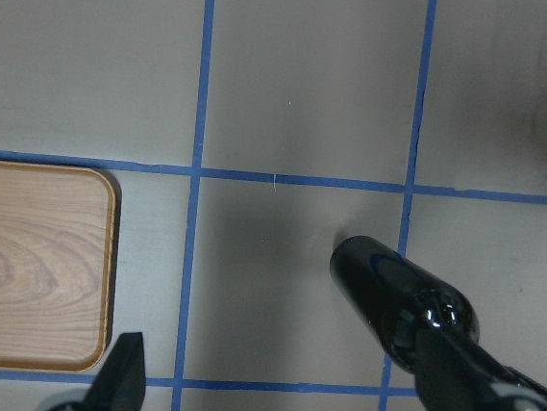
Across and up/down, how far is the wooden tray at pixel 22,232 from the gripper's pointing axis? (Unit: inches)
It's 9.8 inches left and 1.2 inches down.
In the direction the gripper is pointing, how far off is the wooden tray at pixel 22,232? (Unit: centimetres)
The wooden tray at pixel 22,232: 31.5 centimetres.
